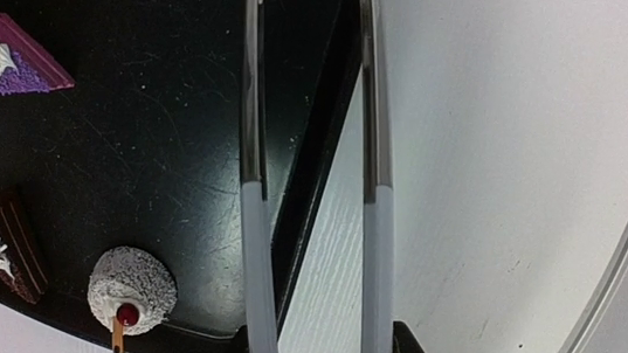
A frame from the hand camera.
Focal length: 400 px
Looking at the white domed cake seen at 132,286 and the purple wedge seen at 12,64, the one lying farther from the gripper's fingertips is the purple wedge.
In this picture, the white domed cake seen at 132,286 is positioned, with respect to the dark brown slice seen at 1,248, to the right.
